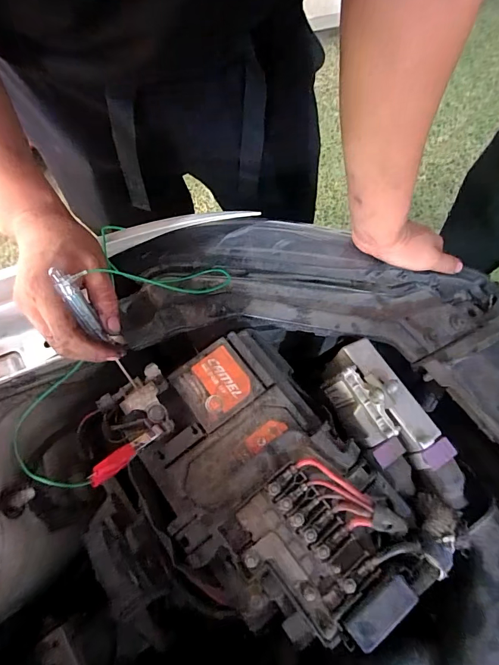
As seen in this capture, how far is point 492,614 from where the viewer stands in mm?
343

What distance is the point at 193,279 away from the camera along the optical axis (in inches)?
17.96

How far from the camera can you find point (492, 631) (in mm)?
337

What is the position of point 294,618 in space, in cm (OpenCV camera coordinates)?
(3.8, 24.3, 32.4)

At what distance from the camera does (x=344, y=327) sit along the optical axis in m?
0.43

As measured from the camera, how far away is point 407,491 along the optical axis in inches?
15.41

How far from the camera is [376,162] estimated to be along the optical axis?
14.43 inches

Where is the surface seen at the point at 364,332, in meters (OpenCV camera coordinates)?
(0.128, 0.000, 0.425)

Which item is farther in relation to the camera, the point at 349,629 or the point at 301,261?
the point at 301,261

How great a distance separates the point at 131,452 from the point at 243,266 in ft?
0.78

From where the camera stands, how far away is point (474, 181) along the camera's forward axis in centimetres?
64.7

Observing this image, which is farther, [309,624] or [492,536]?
[492,536]

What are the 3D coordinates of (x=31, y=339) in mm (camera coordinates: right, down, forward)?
(-235, 8, 412)

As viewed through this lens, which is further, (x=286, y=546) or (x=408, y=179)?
(x=408, y=179)

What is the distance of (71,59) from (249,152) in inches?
9.24

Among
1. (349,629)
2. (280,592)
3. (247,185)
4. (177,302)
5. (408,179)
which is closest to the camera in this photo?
(349,629)

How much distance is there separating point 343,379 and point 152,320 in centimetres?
21.9

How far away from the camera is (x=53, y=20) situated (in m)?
0.30

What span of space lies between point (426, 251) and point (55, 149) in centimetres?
47.3

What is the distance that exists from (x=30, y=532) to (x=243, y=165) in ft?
1.70

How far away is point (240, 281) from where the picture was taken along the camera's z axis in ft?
1.48

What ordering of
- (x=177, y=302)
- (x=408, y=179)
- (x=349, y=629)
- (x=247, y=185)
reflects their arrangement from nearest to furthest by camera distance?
(x=349, y=629) < (x=408, y=179) < (x=177, y=302) < (x=247, y=185)

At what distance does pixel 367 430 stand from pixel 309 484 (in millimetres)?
88
